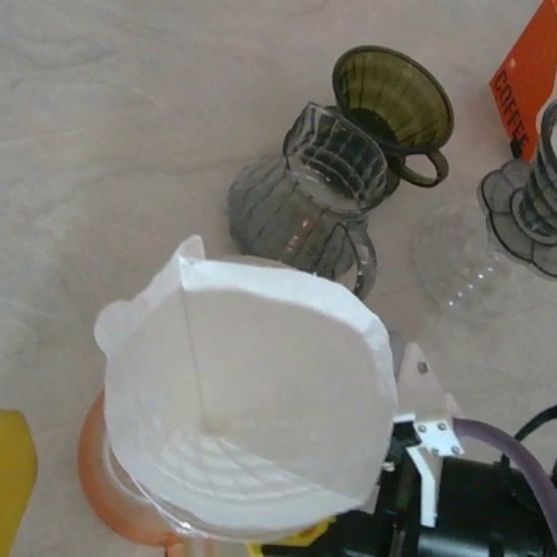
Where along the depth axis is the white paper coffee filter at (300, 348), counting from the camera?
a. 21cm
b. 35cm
a
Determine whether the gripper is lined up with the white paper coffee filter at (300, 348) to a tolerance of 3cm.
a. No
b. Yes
a
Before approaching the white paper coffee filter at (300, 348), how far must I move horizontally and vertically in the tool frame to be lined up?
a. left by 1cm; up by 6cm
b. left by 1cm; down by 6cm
b
